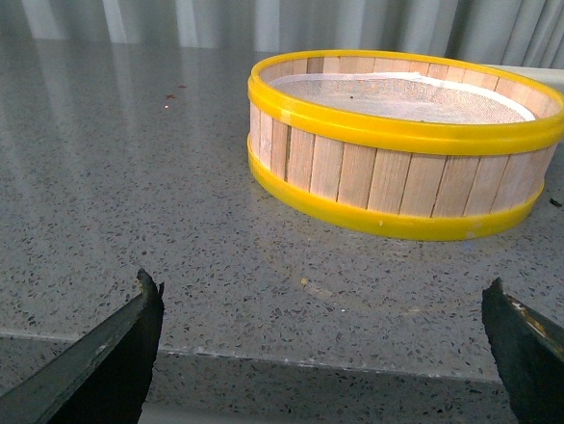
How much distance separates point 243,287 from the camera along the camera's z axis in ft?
0.588

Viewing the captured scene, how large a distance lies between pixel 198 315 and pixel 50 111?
340mm

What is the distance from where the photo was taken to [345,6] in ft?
2.284

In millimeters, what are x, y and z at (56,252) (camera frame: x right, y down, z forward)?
(-116, 21, 197)

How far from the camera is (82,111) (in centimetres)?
39.9

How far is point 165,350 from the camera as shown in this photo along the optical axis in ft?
0.489

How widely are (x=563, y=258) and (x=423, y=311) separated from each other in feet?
0.333

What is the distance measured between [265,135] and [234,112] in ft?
0.597

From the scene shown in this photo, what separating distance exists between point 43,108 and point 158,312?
1.301ft

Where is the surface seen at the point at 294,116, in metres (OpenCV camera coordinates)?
(0.007, -0.053, 0.213)

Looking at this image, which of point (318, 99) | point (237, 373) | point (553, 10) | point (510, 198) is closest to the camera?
point (237, 373)

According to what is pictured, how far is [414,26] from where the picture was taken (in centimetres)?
69.1

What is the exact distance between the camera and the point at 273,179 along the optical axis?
0.809 feet

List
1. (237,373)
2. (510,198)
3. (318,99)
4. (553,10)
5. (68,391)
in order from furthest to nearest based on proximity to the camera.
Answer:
(553,10) > (318,99) > (510,198) > (237,373) > (68,391)

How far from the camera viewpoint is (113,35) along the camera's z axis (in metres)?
0.745

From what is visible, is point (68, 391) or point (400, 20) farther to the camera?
point (400, 20)

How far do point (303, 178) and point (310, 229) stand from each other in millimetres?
30

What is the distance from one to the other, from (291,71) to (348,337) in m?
0.254

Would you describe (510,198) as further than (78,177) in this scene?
No

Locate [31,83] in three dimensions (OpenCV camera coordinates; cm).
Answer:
(-31.5, -16.2, 48.4)

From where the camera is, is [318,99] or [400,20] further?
[400,20]

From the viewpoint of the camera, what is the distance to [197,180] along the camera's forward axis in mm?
272

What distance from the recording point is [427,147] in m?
0.188
